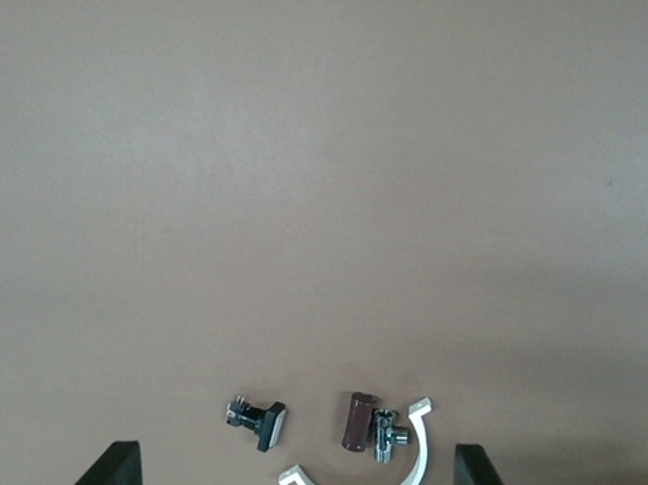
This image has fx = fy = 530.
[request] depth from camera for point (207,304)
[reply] 617 mm
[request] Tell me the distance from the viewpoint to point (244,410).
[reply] 610 mm
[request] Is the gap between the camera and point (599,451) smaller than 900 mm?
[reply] yes
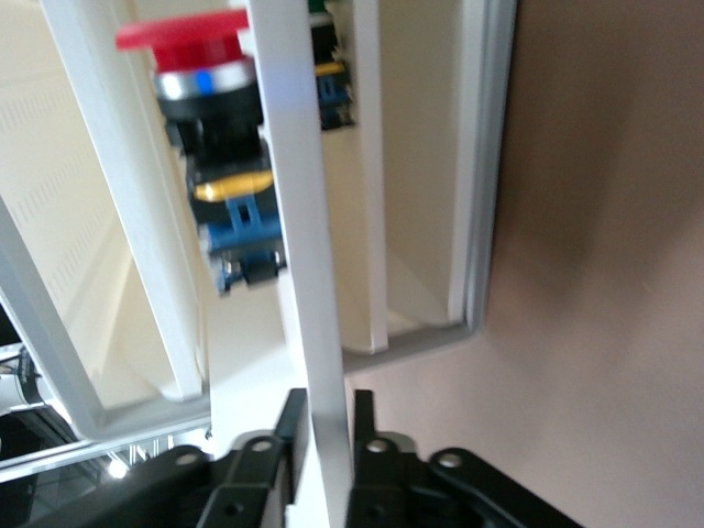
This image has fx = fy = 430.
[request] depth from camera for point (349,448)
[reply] 139 mm
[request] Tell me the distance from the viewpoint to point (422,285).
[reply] 375 mm
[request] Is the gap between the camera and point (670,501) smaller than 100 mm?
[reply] no
